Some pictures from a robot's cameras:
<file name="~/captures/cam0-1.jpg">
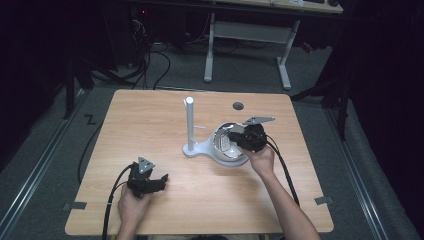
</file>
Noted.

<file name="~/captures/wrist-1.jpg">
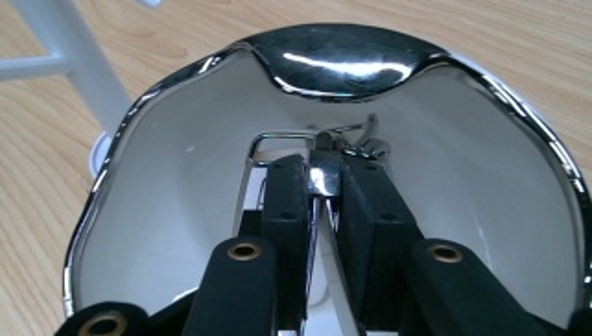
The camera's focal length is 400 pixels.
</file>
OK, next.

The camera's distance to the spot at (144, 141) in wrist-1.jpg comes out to 124 mm.
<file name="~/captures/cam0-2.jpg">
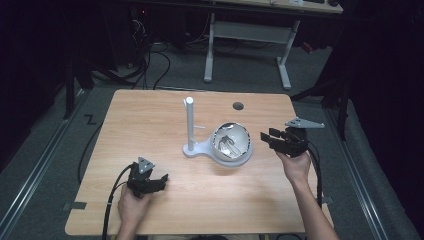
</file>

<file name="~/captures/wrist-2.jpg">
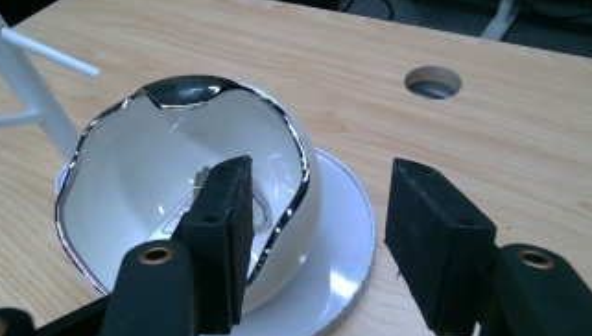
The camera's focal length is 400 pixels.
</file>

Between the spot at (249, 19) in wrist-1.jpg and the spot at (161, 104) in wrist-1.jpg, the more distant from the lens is the spot at (249, 19) in wrist-1.jpg.
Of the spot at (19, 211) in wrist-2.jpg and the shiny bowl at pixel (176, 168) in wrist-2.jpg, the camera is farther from the spot at (19, 211) in wrist-2.jpg.
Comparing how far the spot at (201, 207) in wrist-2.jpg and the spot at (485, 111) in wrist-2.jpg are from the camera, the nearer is the spot at (201, 207) in wrist-2.jpg.
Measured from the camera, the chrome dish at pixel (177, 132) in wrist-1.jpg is 132 mm away.
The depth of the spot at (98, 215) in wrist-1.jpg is 116 mm.
